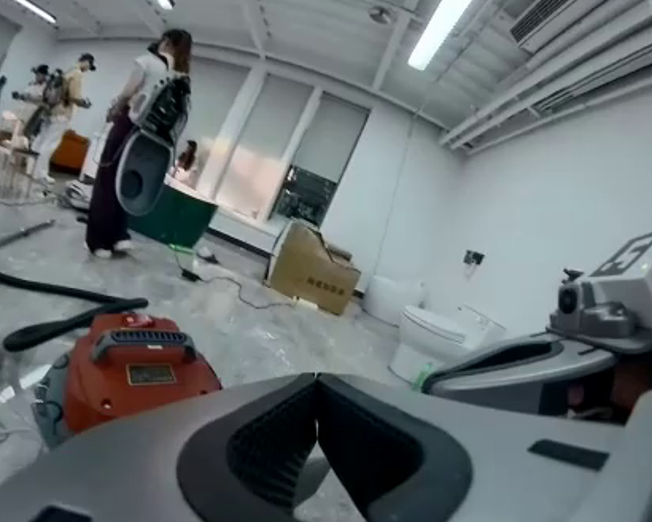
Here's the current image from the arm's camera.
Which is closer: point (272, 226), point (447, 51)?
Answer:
Point (447, 51).
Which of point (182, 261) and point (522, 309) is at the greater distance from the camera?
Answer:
Point (182, 261).
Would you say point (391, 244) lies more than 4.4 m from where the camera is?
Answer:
No.
